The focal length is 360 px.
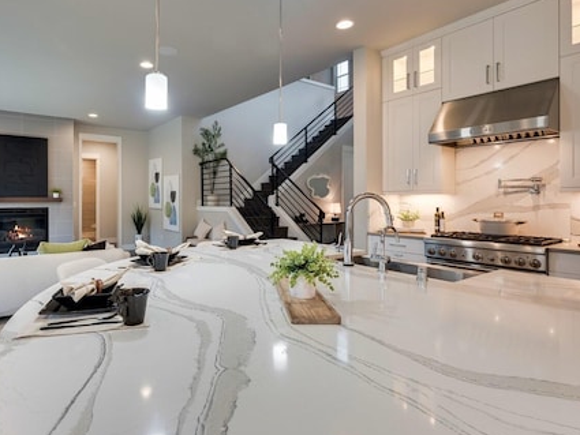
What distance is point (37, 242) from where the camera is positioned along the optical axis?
635 cm

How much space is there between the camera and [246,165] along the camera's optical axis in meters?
8.12

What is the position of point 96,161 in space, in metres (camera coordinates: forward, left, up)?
(8.67, 5.18, 1.49)

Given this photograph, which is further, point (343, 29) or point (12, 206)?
point (12, 206)

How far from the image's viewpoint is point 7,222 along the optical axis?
608 centimetres

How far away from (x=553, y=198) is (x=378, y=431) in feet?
11.7

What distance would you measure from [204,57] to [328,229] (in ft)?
14.9

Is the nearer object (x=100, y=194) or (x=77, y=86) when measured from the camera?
(x=77, y=86)

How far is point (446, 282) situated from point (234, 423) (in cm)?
134

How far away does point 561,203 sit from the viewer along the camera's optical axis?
11.3 ft

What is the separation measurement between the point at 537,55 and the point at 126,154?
7455mm

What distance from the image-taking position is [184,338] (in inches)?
37.6

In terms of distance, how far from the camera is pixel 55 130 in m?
6.52

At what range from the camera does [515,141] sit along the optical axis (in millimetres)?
3604

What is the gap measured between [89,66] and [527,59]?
179 inches

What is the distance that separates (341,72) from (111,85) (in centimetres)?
673

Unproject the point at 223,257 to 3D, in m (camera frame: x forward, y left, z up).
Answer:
(2.23, 0.44, -0.25)

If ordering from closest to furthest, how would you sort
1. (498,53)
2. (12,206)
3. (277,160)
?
(498,53) < (12,206) < (277,160)

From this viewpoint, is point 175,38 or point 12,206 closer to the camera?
point 175,38

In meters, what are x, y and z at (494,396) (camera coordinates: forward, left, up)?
(0.77, -0.38, -0.34)

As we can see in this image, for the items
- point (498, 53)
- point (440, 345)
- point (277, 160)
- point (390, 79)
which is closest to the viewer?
point (440, 345)

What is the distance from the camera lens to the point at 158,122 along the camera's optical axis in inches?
285

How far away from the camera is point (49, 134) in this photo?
21.2 feet
